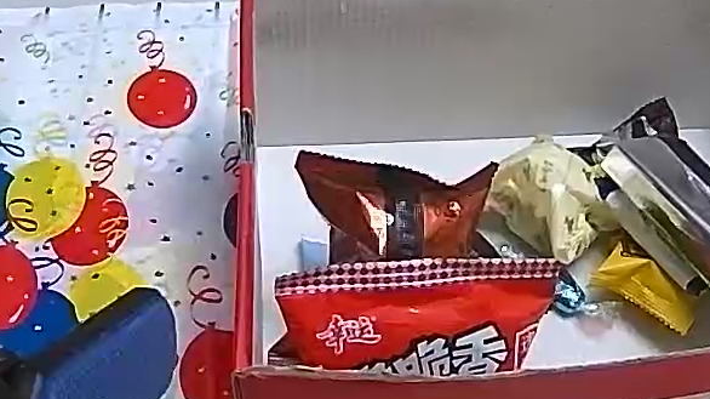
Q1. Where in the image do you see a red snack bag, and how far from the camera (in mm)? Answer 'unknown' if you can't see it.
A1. [417, 321], 316 mm

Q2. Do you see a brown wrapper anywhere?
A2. Yes

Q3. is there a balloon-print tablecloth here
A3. Yes

